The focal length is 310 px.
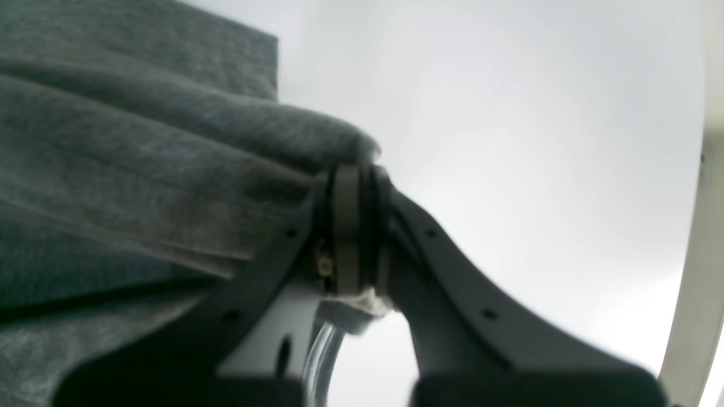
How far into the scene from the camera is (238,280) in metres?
0.068

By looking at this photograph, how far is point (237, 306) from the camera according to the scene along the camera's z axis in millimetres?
60

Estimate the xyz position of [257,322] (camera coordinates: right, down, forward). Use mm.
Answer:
(-19, 22, 57)

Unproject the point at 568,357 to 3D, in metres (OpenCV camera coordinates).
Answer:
(0.033, 0.025, 0.049)

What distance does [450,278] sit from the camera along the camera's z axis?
0.221 feet

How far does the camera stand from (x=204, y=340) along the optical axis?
5.2cm

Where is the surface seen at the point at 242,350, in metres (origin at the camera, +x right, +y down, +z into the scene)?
(-0.020, 0.025, 0.052)

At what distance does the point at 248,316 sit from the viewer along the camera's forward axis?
0.058 meters

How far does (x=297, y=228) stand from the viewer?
8.8 cm

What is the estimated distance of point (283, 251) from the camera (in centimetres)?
7.8

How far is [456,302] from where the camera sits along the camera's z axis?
0.198 feet

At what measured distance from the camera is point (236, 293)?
0.064m
